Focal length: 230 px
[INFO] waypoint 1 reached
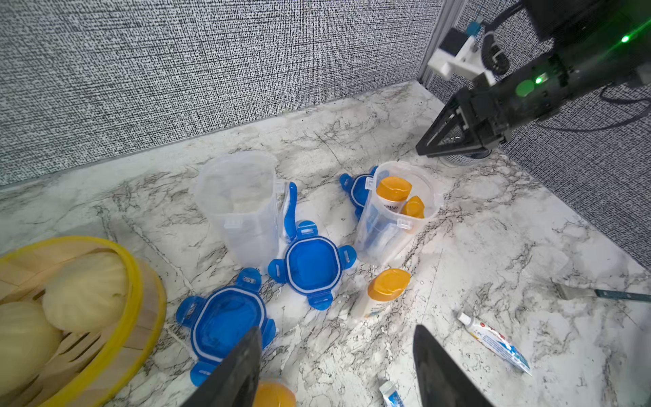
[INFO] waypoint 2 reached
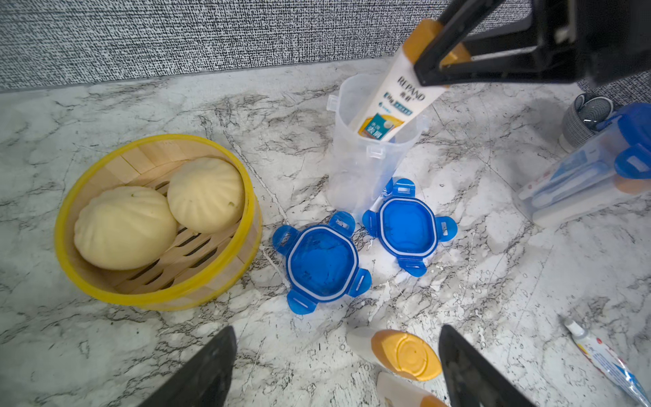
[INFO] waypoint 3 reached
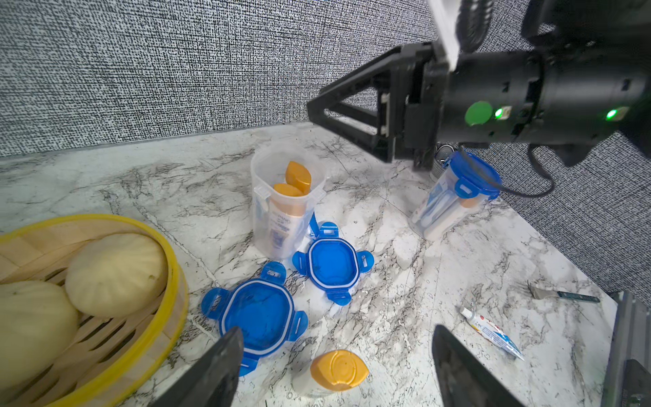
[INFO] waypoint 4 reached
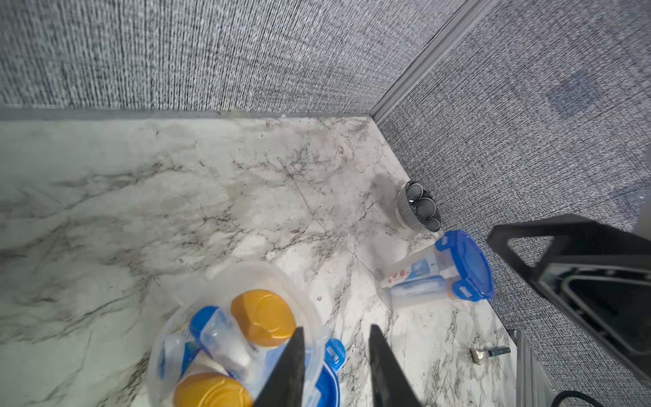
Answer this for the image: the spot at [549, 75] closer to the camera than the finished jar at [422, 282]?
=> no
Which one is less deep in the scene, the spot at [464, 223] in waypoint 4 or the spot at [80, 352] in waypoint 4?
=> spot at [80, 352] in waypoint 4
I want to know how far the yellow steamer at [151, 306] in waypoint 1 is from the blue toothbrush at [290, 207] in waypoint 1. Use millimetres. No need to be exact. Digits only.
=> 203
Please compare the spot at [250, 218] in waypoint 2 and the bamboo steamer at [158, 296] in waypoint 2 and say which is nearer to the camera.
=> bamboo steamer at [158, 296] in waypoint 2
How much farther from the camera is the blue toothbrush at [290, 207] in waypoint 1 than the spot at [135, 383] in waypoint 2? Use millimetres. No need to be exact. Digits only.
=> 161
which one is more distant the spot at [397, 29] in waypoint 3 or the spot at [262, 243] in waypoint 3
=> spot at [397, 29] in waypoint 3
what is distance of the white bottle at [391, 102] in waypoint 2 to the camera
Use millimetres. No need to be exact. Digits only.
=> 169
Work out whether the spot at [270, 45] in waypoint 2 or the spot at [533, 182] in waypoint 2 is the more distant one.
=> spot at [270, 45] in waypoint 2
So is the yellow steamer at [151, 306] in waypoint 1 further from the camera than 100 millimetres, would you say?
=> yes
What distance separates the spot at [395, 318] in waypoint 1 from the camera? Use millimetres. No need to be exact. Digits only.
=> 311
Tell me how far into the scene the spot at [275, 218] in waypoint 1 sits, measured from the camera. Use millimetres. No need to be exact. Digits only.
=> 258
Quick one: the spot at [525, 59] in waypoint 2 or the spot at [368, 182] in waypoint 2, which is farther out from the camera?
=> spot at [368, 182] in waypoint 2
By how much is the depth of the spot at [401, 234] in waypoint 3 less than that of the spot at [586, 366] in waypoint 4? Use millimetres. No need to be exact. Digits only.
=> 147
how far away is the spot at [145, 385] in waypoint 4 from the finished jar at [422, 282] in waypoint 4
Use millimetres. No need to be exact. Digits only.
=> 304
